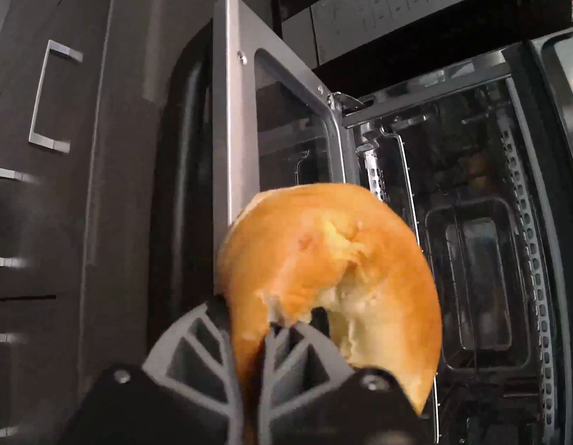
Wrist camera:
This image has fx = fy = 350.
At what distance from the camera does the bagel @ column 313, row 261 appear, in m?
0.107 m
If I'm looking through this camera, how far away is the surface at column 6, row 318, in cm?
27.7 cm
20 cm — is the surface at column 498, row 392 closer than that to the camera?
no
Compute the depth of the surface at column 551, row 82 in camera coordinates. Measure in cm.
24.8 cm
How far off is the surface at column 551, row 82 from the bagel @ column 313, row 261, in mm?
270 mm
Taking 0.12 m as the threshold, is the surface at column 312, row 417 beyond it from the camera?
no
